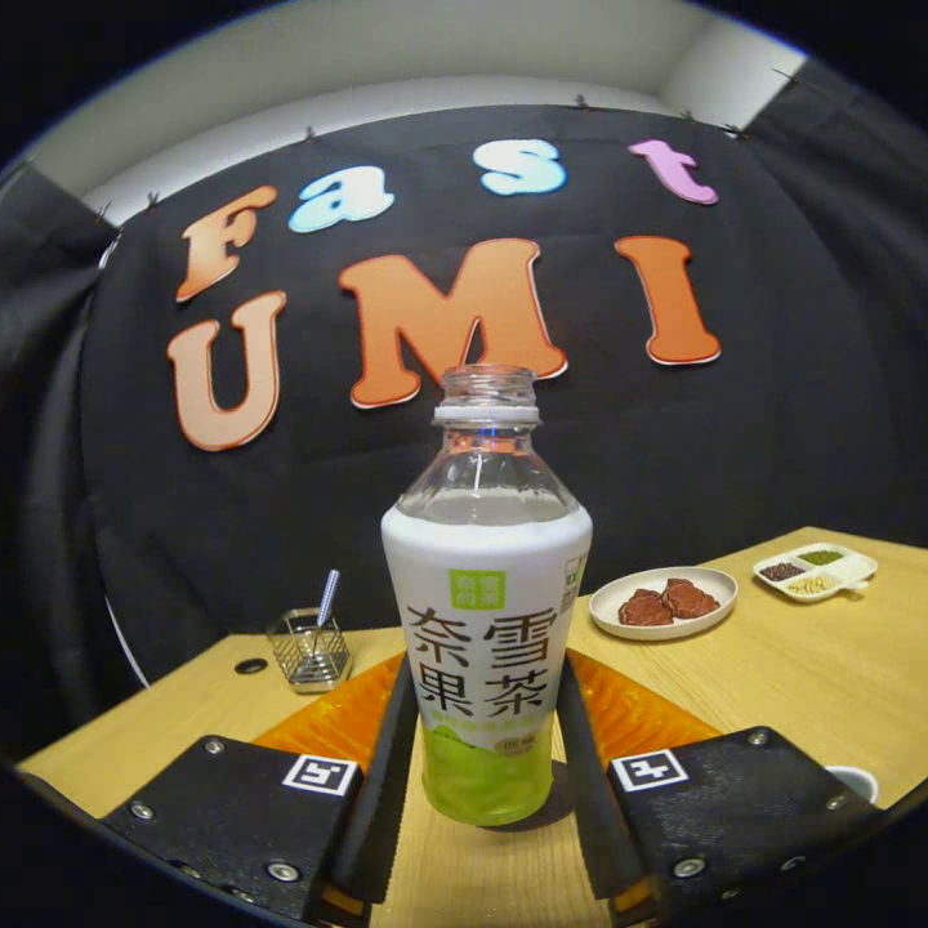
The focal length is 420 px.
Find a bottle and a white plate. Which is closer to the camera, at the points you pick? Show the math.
Bottle: at (483, 523), depth ~ 9.1 cm
White plate: at (713, 581), depth ~ 48.1 cm
Depths: 9.1 < 48.1
Answer: bottle
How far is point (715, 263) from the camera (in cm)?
65.9
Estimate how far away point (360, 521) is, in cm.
65.1
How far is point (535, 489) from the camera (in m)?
0.099
